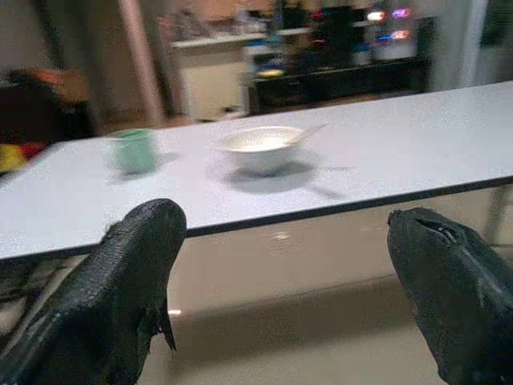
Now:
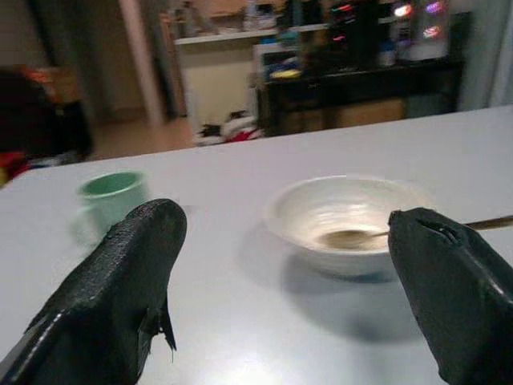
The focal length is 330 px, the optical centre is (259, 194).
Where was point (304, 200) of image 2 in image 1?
[257, 138]
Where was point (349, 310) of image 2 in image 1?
[275, 187]
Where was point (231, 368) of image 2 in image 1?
[205, 209]
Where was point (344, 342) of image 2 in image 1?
[268, 198]
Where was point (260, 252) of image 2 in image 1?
[229, 170]
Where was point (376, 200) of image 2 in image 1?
[301, 135]
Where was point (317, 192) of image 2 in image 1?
[266, 133]
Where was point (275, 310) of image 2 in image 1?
[233, 190]
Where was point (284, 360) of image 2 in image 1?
[234, 205]
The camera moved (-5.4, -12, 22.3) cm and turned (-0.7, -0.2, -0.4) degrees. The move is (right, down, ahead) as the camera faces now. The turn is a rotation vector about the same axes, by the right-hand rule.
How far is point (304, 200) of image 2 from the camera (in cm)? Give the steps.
Match in image 1: (257, 138)
Lens distortion: small
With the camera's turn undone = (257, 138) rotated by (0.7, 0.2, 0.4) degrees = (259, 134)
Shift in y = 134 - 200 = -66 px
Pixels from centre = 134 - 194 = -60 px
Depth = (focal length * move down - pixels from centre * move ahead) / shift = (330 * (-12) - (-60) * 22.3) / (-66) = (-3960 - (-1338)) / (-66) = -2622 / (-66) = 39.7 cm
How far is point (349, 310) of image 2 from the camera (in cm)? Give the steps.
Match in image 1: (275, 187)
Lens distortion: small
With the camera's turn undone = (275, 187) rotated by (0.7, 0.2, 0.4) degrees = (276, 183)
Shift in y = 183 - 310 = -127 px
Pixels from centre = 183 - 194 = -11 px
Depth = (focal length * move down - pixels from centre * move ahead) / shift = (330 * (-12) - (-11) * 22.3) / (-127) = (-3960 - (-245.3)) / (-127) = -3714.7 / (-127) = 29.2 cm
